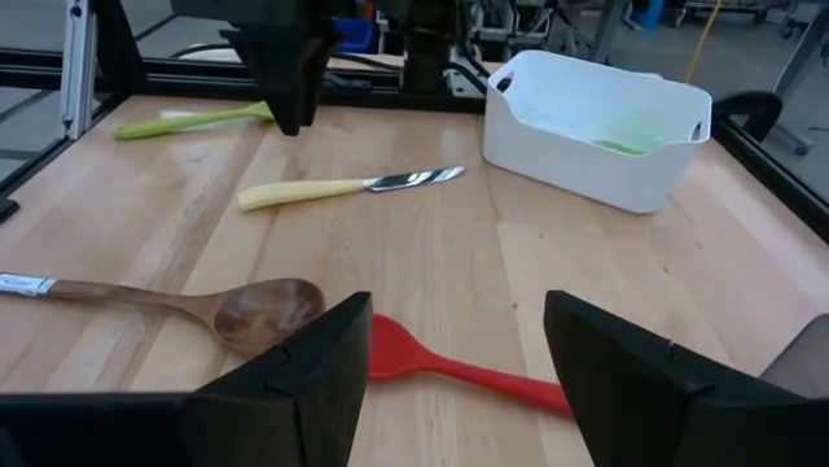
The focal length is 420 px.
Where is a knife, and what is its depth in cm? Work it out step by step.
Position in the image: (286, 192)
Edges: (239, 200), (463, 168)
Size in the image = √((463 - 239)² + (200 - 168)²) = 226 px
Physical size ≈ 21.4 cm
Distance = focal length × physical size / size in the image = 420 × 21.4 / 226 = 39.8 cm
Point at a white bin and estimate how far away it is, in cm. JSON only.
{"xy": [574, 104], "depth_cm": 48.0}
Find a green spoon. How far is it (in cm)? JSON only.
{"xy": [159, 127], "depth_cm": 43.8}
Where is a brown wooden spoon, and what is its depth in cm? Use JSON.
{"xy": [254, 313], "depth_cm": 26.3}
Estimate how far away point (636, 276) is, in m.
0.33
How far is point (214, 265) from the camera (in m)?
0.31
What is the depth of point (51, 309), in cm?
27.4
